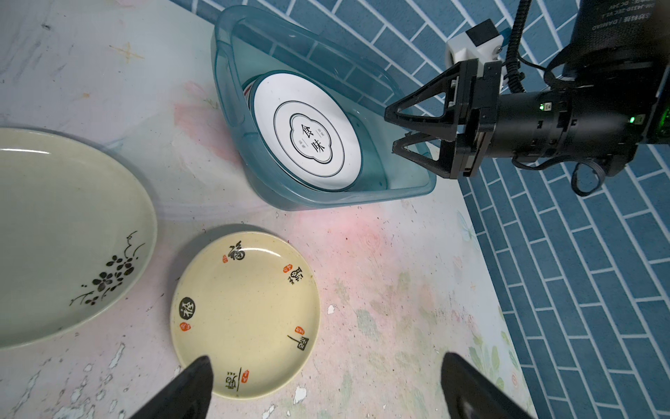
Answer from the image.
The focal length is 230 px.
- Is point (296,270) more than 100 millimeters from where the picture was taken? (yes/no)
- yes
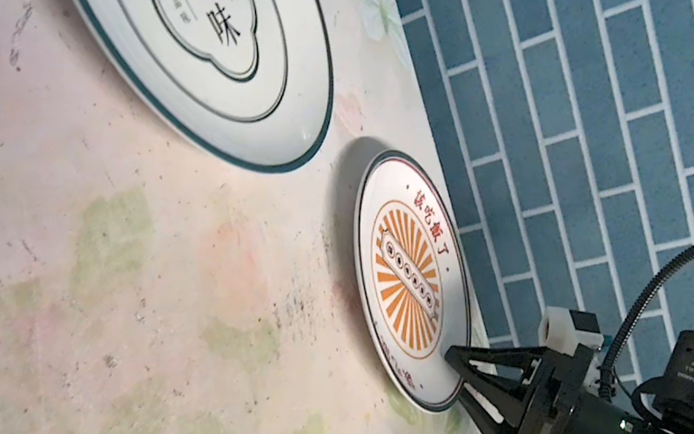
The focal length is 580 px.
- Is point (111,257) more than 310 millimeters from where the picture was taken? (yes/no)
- no
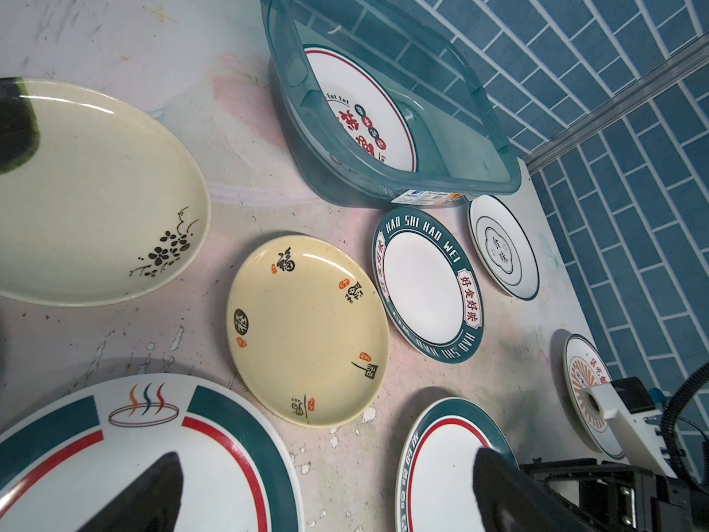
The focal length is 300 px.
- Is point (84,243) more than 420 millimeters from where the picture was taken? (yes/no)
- no
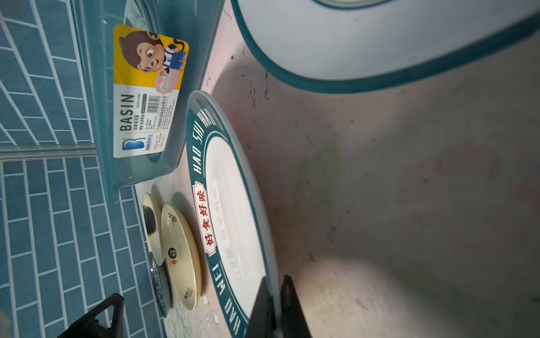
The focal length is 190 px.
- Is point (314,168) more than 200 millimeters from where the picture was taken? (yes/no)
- no
